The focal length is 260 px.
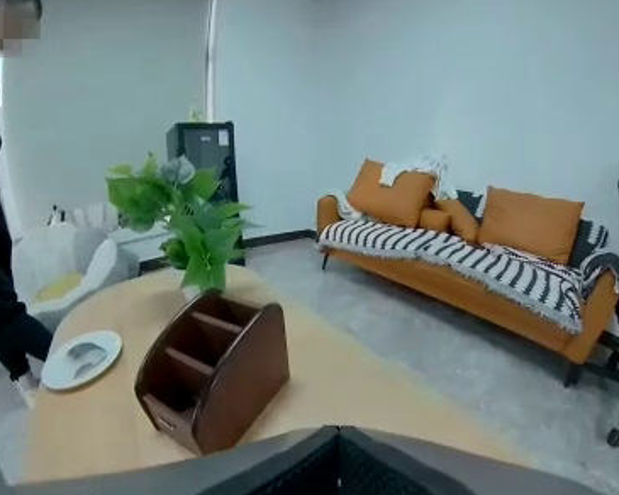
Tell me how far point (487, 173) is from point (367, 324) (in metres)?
1.22

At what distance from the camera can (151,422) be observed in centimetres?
24.3

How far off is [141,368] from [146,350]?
7.43 inches

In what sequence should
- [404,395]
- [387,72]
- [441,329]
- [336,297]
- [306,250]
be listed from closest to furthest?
[404,395] → [441,329] → [336,297] → [387,72] → [306,250]

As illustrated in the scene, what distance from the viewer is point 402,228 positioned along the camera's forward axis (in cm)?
151.4

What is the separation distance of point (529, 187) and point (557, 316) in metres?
0.90

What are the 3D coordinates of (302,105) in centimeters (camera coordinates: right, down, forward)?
(-8.7, -142.3, 250.0)

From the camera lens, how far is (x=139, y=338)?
0.41 m

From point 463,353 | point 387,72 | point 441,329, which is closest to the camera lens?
point 463,353

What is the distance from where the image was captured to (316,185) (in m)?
2.82

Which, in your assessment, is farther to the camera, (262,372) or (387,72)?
(387,72)

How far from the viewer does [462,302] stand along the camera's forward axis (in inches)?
40.47

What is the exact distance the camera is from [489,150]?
4.516 feet

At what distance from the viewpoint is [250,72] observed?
2161 mm

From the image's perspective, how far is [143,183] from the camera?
0.41 meters

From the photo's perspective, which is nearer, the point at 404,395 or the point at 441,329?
the point at 404,395

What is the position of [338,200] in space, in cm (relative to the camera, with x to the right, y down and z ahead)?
(19.6, -32.7, 179.0)

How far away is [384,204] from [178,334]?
151.6cm

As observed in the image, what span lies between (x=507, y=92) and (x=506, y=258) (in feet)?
3.50

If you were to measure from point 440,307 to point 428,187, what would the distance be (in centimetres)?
75.5

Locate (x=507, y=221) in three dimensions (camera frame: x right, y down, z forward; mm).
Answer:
(1070, -188, 1178)

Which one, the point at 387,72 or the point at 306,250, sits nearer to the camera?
the point at 387,72

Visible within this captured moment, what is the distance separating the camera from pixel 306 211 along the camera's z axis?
9.301 feet
